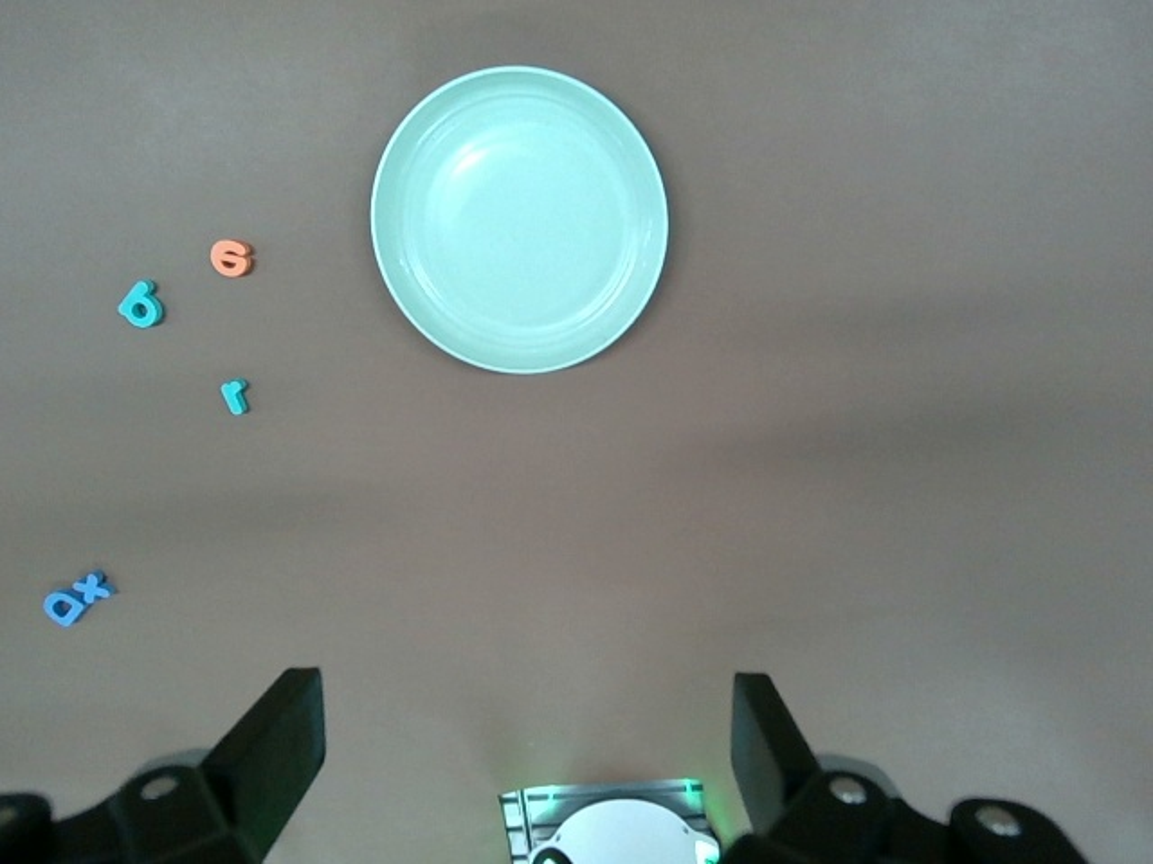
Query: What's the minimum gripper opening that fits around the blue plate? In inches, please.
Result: around 7.8 in
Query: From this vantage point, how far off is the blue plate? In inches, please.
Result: around 18.9 in
